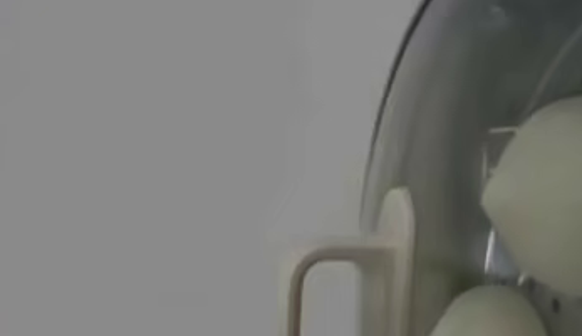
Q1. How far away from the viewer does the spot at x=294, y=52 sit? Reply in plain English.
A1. The z-distance from the camera to the spot at x=294, y=52 is 19.5 inches.

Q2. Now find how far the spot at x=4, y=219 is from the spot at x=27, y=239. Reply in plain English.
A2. Straight-line distance, the spot at x=27, y=239 to the spot at x=4, y=219: 1.1 inches.

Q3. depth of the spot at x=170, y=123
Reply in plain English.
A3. Measured from the camera, the spot at x=170, y=123 is 19.2 inches away.

